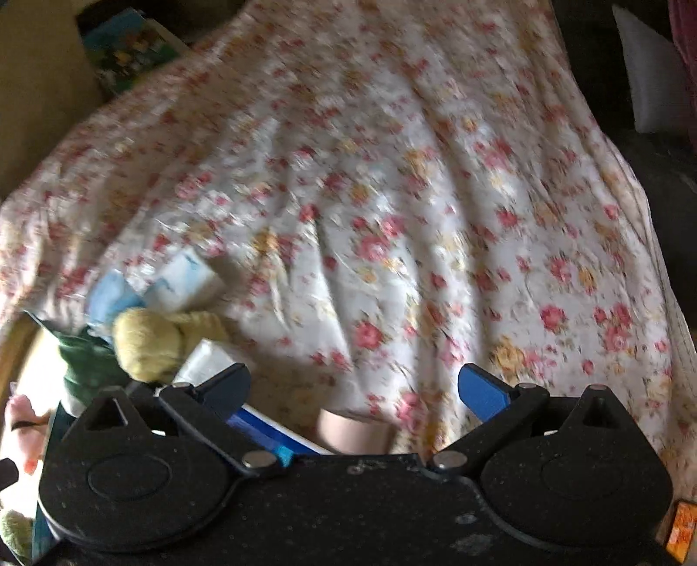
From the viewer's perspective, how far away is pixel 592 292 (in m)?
0.240

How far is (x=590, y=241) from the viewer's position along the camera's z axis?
0.273 metres

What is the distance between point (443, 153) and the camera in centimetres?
32.3

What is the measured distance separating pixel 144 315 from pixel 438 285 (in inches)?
9.01

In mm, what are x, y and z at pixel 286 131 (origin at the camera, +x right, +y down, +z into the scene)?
(-90, -199, 376)

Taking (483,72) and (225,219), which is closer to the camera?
(225,219)

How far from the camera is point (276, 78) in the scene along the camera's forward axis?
44.0 centimetres

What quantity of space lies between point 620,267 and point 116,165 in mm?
598

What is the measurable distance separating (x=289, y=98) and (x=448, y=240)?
0.323m

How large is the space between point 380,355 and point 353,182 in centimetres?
18.3

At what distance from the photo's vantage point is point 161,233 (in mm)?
312

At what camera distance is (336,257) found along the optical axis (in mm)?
281

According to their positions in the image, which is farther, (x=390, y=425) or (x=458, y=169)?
(x=458, y=169)

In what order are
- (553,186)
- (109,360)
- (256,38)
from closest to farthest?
(109,360), (553,186), (256,38)

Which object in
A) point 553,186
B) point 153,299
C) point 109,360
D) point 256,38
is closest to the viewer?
point 109,360

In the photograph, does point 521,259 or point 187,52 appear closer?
point 521,259

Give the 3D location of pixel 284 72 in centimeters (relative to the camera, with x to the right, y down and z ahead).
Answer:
(-12.0, -35.3, 44.3)

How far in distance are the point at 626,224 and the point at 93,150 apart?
713 mm

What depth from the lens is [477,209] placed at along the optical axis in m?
0.298

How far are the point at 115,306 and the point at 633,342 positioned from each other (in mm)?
445

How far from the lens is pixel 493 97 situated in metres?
0.363

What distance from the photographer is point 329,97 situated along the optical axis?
0.423m

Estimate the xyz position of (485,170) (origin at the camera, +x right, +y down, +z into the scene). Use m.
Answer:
(0.141, -0.129, 0.323)
